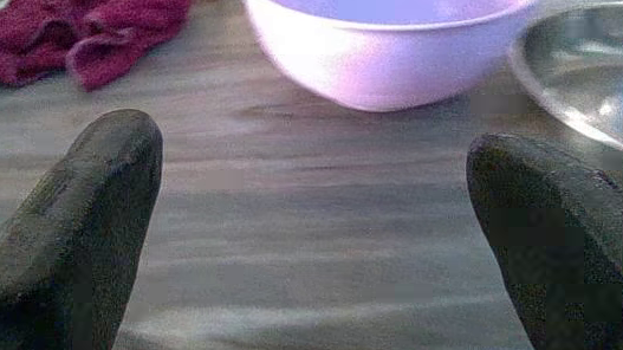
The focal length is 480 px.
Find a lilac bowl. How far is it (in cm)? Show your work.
Position in the image: (348, 43)
Edges: (251, 20), (526, 20)
Span in the image = 526 - 251 = 275 px
Physical span ≈ 11.5 cm
Distance from the camera = focal length · physical span / span in the image = 480 · 11.5 / 275 = 20.1 cm
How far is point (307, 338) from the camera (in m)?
0.15
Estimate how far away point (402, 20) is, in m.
0.28
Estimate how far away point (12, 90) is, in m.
0.28
